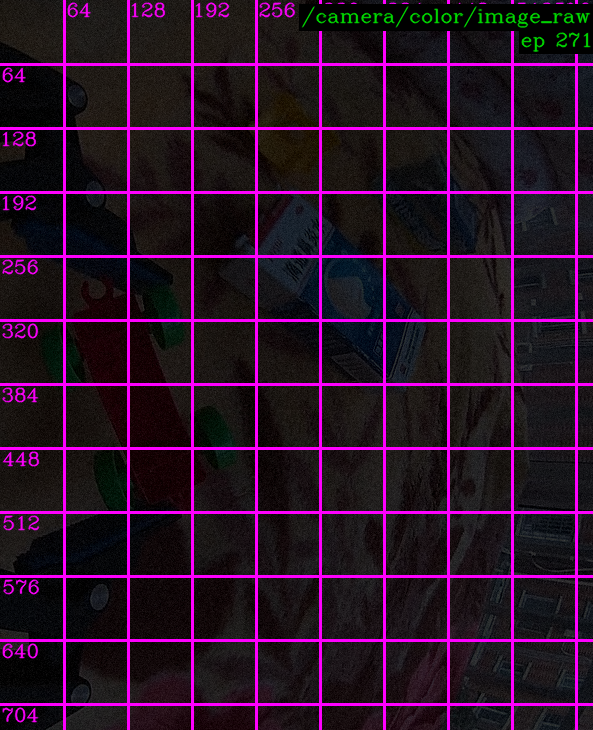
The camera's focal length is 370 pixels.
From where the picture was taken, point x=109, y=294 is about 0.098 meters away.
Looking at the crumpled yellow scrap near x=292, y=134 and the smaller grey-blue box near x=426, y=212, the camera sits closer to the crumpled yellow scrap.
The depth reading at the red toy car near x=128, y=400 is 0.096 meters.
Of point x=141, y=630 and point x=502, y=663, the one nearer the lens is point x=141, y=630.
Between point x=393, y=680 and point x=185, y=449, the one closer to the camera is point x=185, y=449.
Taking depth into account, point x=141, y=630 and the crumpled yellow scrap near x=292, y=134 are 0.292 meters apart.
